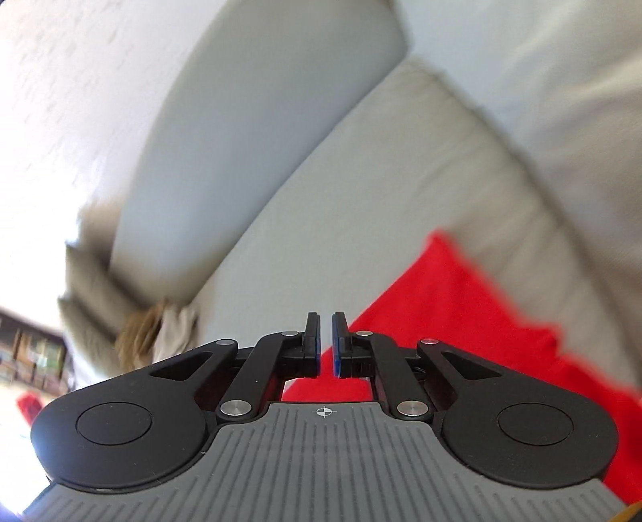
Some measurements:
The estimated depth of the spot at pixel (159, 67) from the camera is 42.7 cm.
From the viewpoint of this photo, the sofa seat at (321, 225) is 31.0 cm away.
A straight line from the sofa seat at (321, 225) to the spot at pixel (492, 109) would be 20.2 cm long.
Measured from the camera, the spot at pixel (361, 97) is 34.9 cm away.
